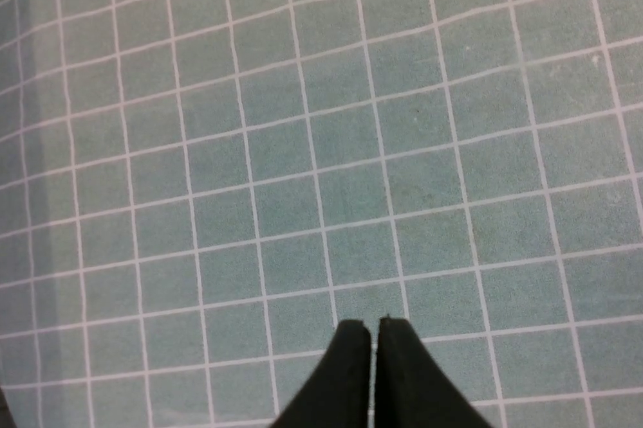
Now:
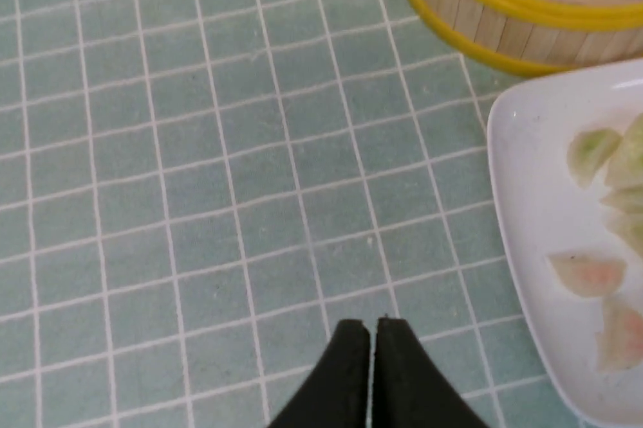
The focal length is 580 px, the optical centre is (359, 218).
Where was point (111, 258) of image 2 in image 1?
[311, 81]
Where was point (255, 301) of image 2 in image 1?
[457, 126]
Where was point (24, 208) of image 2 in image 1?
[227, 30]
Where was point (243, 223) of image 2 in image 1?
[446, 42]
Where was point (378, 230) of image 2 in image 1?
[607, 47]
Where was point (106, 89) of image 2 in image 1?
out of view
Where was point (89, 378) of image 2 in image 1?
[296, 198]
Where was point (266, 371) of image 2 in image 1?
[469, 201]
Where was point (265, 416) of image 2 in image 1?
[467, 245]
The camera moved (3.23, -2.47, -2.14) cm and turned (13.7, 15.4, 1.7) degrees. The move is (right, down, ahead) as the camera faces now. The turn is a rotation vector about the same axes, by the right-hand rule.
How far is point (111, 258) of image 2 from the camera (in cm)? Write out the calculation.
Same point in image 1: (311, 81)
Lens distortion: small
With the camera's turn undone = (311, 81) rotated by (-13.7, -15.4, -1.7) degrees = (147, 223)
Parallax in x = 147 − 111 = 36 px
Pixels from centre = 147 − 359 = -212 px
Depth = (focal length × move right − pixels from centre × move ahead) ÷ parallax = (580 × 3.23 − (-212) × (-2.14)) ÷ 36 = (1873.4 − 453.68) ÷ 36 = 1419.72 ÷ 36 = 39.4 cm
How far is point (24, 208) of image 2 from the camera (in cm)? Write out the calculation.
Same point in image 1: (227, 30)
Lens distortion: small
With the camera's turn undone = (227, 30) rotated by (-13.7, -15.4, -1.7) degrees = (55, 171)
Parallax in y = 171 − 208 = -37 px
Pixels from centre = 171 − 218 = -47 px
Depth = (focal length × move down − pixels from centre × move ahead) ÷ parallax = (580 × (-2.47) − (-47) × (-2.14)) ÷ (-37) = (-1432.6 − 100.58) ÷ (-37) = -1533.18 ÷ (-37) = 41.4 cm
